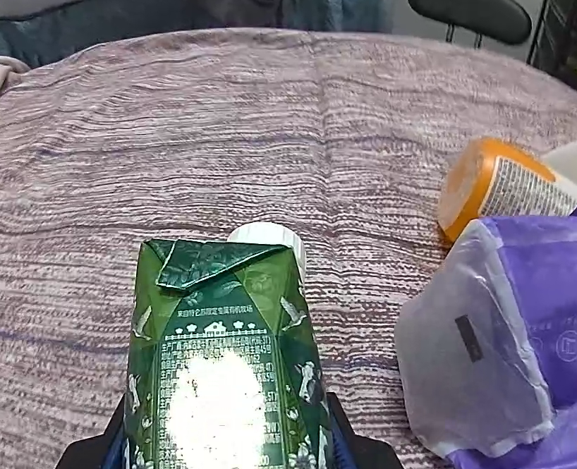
* **pixel (152, 158) camera depth:** 27.7 centimeters.
* **front-most of pixel (355, 118), pixel (502, 277):** Pixel (502, 277).
* **which farther pixel (106, 0) vs pixel (395, 242):** Pixel (106, 0).
* **depth of pixel (373, 139):** 27.9 centimeters.
* **pixel (53, 133) z distance from camera:** 31.6 centimeters.
